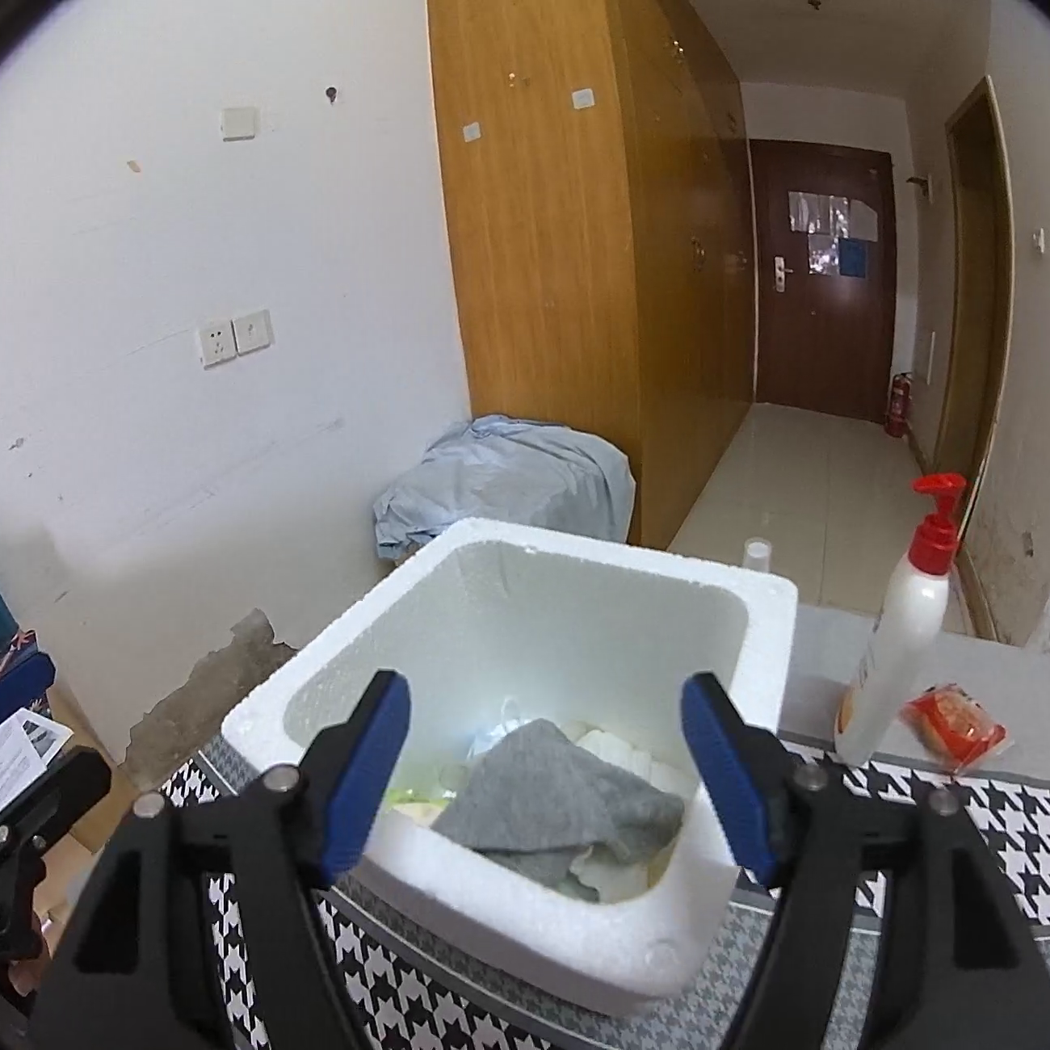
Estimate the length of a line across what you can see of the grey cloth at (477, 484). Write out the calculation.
Actual size ≈ 67.7 cm
Endpoints: (385, 492), (631, 473)
Size in pixels = √((631 − 385)² + (492 − 473)²) = 247 px
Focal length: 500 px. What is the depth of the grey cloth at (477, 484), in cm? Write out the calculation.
Depth = focal length × actual size ÷ size in pixels = 500 × 67.7 ÷ 247 = 137.0 cm
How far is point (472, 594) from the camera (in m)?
0.258
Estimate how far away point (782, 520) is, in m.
1.965
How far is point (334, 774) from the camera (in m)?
0.077
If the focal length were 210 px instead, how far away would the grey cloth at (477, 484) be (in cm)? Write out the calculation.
Depth = focal length × actual size ÷ size in pixels = 210 × 67.7 ÷ 247 = 57.6 cm
